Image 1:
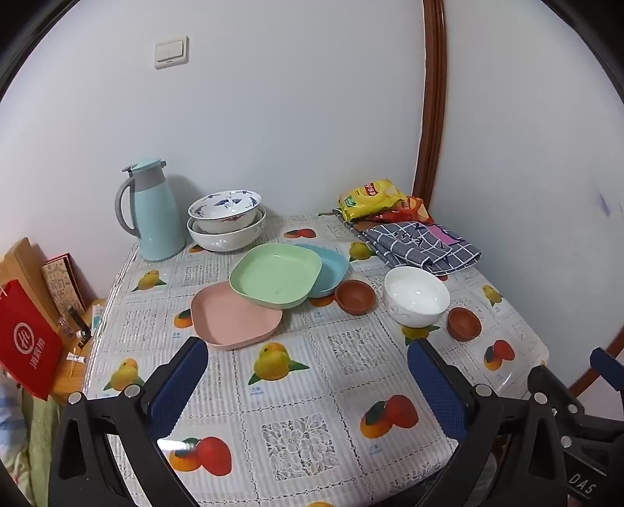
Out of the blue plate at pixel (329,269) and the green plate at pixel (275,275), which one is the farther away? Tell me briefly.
The more distant is the blue plate.
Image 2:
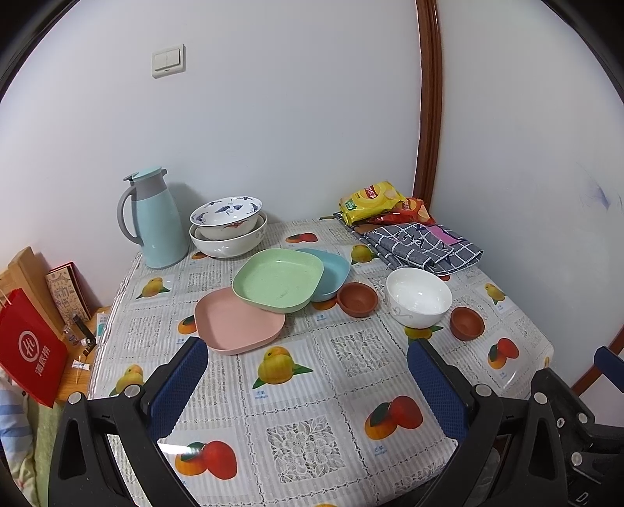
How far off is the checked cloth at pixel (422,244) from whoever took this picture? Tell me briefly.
I'd say 21.6 in.
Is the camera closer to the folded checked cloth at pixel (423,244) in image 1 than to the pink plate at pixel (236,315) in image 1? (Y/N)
N.
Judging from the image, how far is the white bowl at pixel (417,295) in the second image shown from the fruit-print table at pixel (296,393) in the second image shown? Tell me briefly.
Roughly 11.1 in.
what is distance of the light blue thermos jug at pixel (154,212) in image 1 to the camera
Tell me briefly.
17.8 in from the camera.
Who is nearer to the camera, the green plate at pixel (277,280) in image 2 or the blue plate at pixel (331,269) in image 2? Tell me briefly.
The green plate is the nearer one.
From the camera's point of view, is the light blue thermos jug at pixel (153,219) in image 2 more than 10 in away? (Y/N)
Y.
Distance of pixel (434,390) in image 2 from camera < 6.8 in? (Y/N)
Y.
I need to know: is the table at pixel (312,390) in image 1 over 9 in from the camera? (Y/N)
Y.
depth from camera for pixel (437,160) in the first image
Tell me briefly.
27.4 in from the camera.
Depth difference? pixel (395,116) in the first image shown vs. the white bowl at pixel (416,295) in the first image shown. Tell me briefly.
Close to 8.2 in.
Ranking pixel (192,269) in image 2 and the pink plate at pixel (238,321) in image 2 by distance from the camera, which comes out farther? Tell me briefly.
pixel (192,269) in image 2
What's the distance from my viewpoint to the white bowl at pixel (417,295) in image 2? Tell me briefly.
Roughly 16.4 in.
